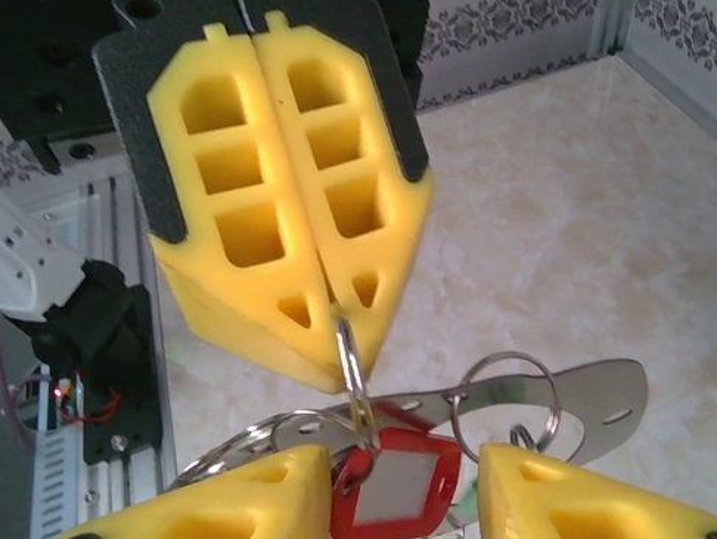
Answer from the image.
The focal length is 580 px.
[INFO] sensor-to-surface at column 440, row 330 distance: 59.0 cm
[INFO] distance from the surface at column 452, row 316 to the surface at column 369, row 33: 50.6 cm
[INFO] depth reading for the surface at column 452, row 316: 59.8 cm
[INFO] the surface at column 713, row 293 distance to camera: 56.5 cm
